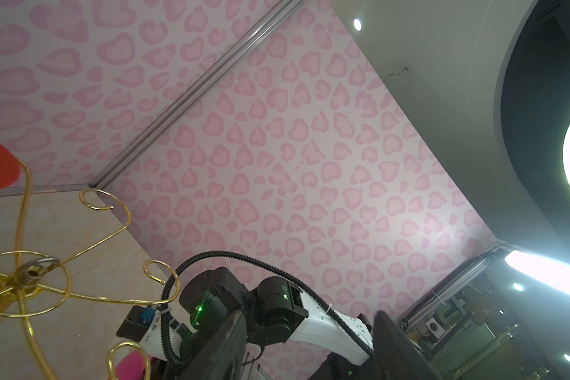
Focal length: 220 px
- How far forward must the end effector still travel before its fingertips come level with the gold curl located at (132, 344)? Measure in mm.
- 126 millimeters in the pointing direction.
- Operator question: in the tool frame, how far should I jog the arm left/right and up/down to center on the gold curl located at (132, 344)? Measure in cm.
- It's 23.5 centimeters left and 21.5 centimeters down.
